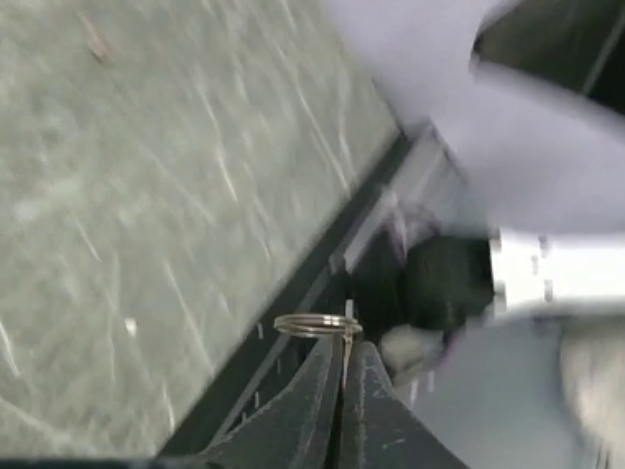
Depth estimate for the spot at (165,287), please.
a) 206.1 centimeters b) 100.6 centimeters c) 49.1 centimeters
c
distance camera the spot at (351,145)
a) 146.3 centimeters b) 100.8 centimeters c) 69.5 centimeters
c
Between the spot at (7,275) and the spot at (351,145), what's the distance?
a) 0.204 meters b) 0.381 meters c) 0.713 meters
b
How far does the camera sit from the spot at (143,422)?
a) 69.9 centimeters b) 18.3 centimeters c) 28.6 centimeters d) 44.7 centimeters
d
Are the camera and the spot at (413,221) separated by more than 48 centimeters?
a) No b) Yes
b
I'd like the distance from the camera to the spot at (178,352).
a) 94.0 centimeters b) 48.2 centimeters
b
